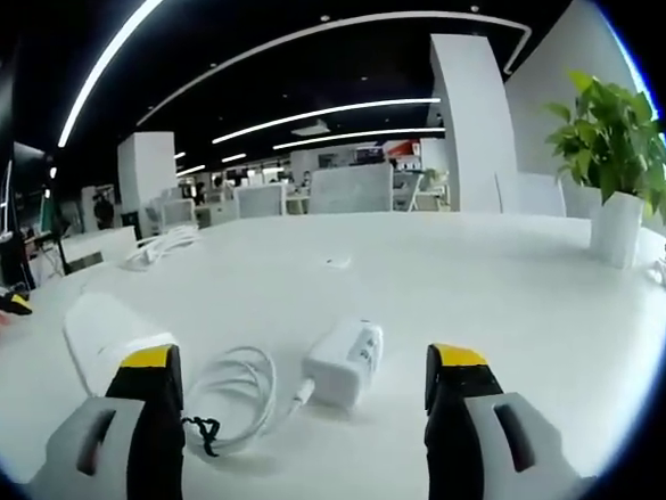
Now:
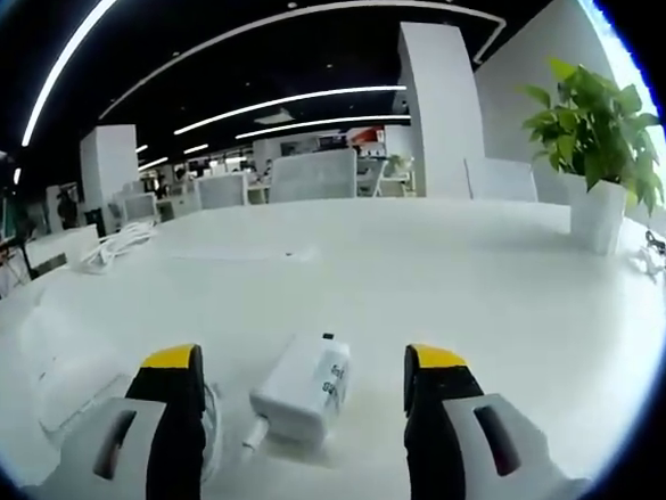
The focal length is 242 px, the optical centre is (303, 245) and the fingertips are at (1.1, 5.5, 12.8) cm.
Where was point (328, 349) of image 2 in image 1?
[365, 328]
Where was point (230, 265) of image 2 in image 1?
[274, 269]
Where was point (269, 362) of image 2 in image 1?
[312, 345]
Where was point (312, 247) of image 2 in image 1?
[349, 255]
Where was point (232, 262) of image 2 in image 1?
[276, 266]
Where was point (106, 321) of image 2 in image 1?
[156, 312]
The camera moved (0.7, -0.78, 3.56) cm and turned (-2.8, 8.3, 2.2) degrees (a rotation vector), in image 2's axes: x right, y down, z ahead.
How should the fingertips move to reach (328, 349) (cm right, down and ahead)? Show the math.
Match in image 1: (365, 328)
Lens distortion: small
Without the rotation = (365, 328) rotated by (2.8, -8.3, -2.2) degrees = (331, 311)
Parallax in y = 311 − 349 = -38 px
Pixels from centre = 311 − 245 = 66 px
Depth = (focal length × move down − pixels from centre × move ahead) ÷ parallax = (242 × (-0.78) − 66 × 3.56) ÷ (-38) = (-188.76 − 234.96) ÷ (-38) = -423.72 ÷ (-38) = 11.2 cm
Right of the camera ≈ 1.2 cm
Down from the camera ≈ 5.2 cm
Offset = (right, down, depth) − fingertips = (1.2, 5.2, 11.2) − (1.1, 5.5, 12.8) = (0.1, -0.3, -1.6) cm
If I closed now, would that point be between the fingertips? yes
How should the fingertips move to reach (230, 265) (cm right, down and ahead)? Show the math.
Match in image 1: (274, 269)
Lens distortion: small
Without the rotation = (274, 269) rotated by (2.8, -8.3, -2.2) degrees = (238, 259)
Parallax in x = 238 − 230 = 8 px, too small to triangulate
Depth ≈ 33.9 cm
Right of the camera ≈ -10.6 cm
Down from the camera ≈ 2.9 cm
Offset = (right, down, depth) − fingertips = (-10.6, 2.9, 33.9) − (1.1, 5.5, 12.8) = (-11.7, -2.6, 21.1) cm
If I closed now, would that point be between the fingertips? no
